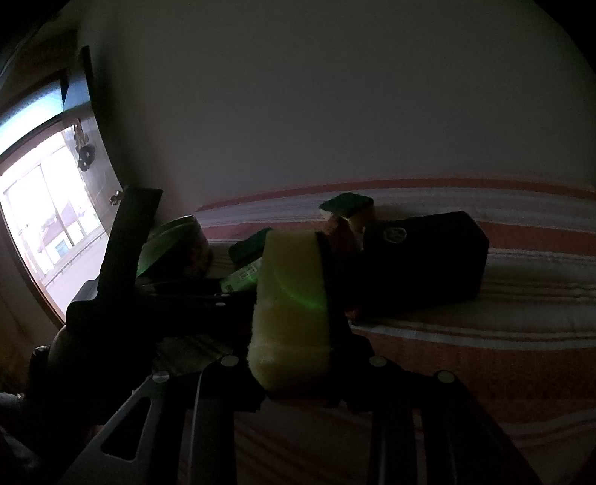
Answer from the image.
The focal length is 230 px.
Question: Determine the distance from point (247, 415) to point (331, 414). Measure in cm. Roughly is fine.
Answer: 6 cm

Question: Give a pixel on the black box, and its distance along the optical axis in cm.
Answer: (427, 257), 14 cm

Question: Give a pixel on a yellow sponge, and its distance along the optical axis in cm.
Answer: (289, 306), 8 cm

Question: Give the depth of the pink-and-white striped cloth at (487, 336) relative to the camera. Measure in cm. Roughly is fine.
Answer: 11 cm

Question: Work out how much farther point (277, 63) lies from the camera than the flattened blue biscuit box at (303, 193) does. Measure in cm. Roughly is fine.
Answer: Not in this picture

Question: Let me know the depth of point (474, 132). Measure in cm. Roughly is fine.
Answer: 30 cm

